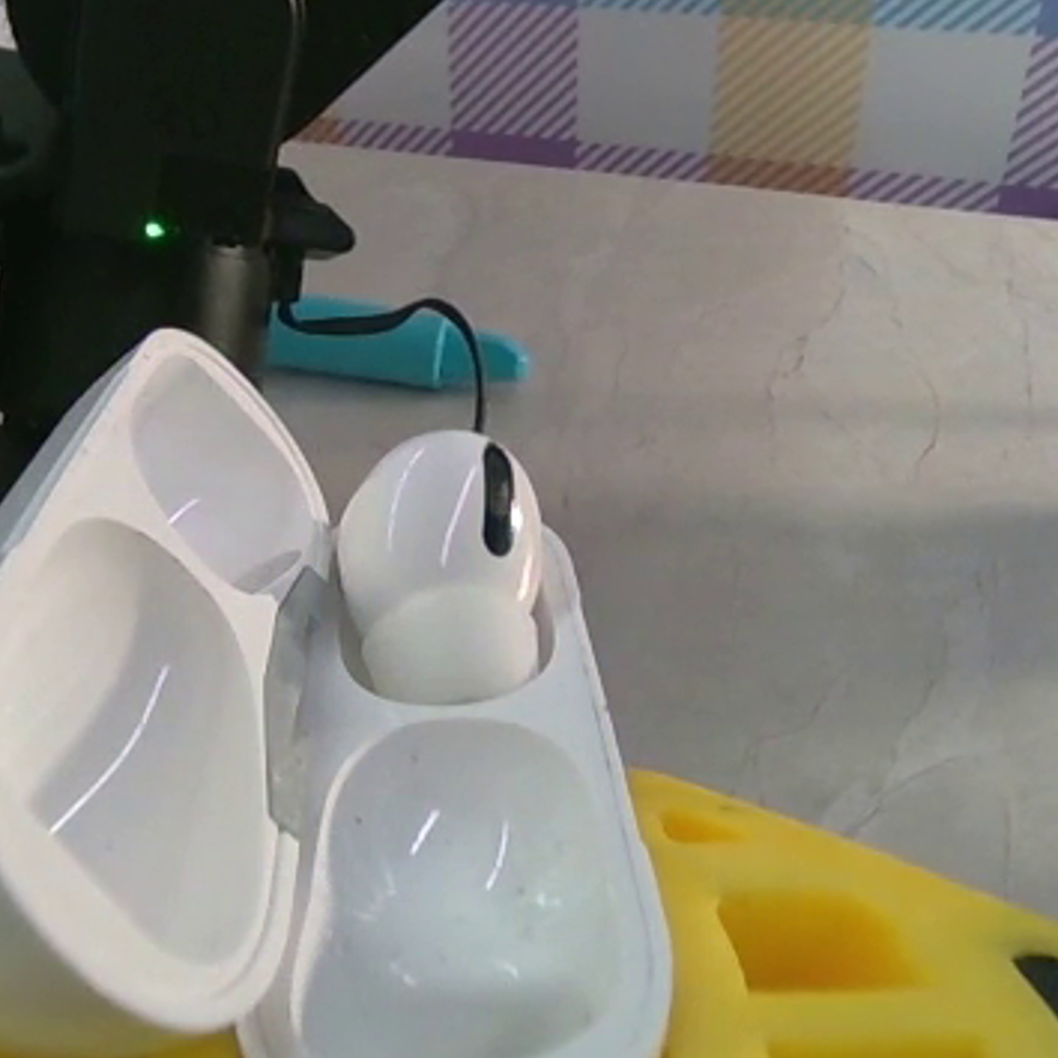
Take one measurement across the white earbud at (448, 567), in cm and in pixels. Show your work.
Actual size ~ 1.4 cm
Opposite edges: (342, 567), (542, 567)
Size in pixels = 542 - 342 = 200 px
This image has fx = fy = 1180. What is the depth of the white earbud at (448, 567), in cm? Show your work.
Distance = focal length * actual size / size in pixels = 1180 * 1.4 / 200 = 8.3 cm
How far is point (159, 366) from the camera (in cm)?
8.4
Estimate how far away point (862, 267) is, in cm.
58.9
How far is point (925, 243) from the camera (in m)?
0.608
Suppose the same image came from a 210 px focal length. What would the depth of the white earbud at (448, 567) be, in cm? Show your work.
Distance = focal length * actual size / size in pixels = 210 * 1.4 / 200 = 1.5 cm
